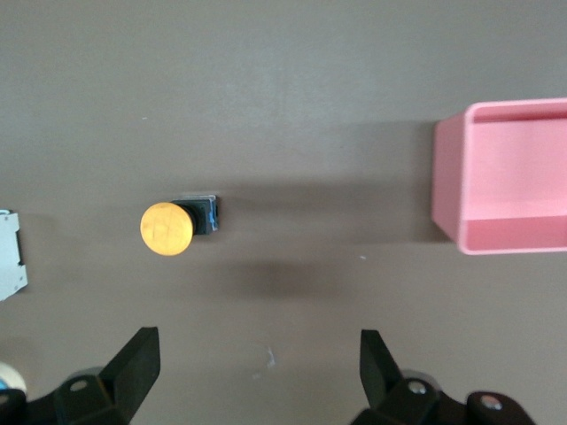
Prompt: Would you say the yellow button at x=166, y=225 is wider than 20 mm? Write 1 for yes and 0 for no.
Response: 1

